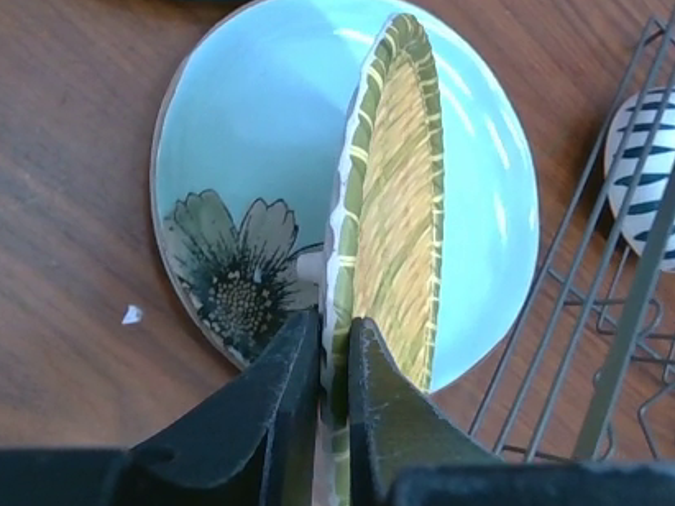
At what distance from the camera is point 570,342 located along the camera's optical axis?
344 mm

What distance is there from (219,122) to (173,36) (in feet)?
0.155

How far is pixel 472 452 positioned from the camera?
0.078 meters

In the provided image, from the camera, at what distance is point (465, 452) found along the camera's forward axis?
78 mm

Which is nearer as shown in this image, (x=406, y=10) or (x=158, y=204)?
(x=158, y=204)

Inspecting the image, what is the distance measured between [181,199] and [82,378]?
81 millimetres

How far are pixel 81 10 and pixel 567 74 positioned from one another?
0.909 ft

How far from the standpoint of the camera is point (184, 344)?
277 mm

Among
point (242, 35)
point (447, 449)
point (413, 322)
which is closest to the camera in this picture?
point (447, 449)

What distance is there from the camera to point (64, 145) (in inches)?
10.39

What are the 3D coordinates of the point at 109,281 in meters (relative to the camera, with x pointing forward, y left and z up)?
(0.267, 0.093, -0.011)

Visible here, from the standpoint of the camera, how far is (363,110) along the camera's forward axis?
5.85 inches

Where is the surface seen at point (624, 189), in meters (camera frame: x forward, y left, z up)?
(0.344, -0.159, 0.035)

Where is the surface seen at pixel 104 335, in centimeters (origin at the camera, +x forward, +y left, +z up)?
(26.4, 9.4, -3.3)

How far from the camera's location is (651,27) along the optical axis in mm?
426

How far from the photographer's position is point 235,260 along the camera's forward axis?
279 mm

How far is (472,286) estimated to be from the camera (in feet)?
1.049

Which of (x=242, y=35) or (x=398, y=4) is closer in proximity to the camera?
(x=242, y=35)

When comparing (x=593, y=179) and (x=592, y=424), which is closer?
(x=592, y=424)

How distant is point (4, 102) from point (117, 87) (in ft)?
0.143

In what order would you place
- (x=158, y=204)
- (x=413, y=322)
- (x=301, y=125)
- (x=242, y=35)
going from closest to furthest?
(x=413, y=322), (x=158, y=204), (x=242, y=35), (x=301, y=125)

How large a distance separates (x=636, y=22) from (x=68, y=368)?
404 millimetres

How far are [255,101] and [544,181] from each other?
0.593ft
